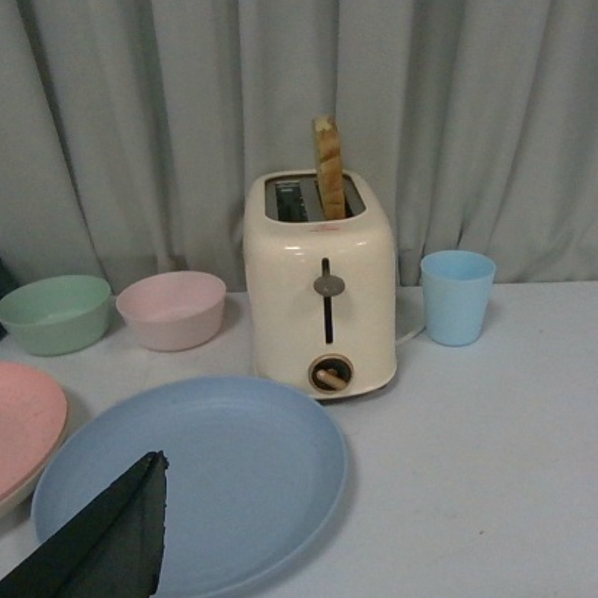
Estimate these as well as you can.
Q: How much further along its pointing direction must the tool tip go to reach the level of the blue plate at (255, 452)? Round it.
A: 28 cm
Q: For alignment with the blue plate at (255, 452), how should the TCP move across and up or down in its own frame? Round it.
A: left: 7 cm and down: 26 cm
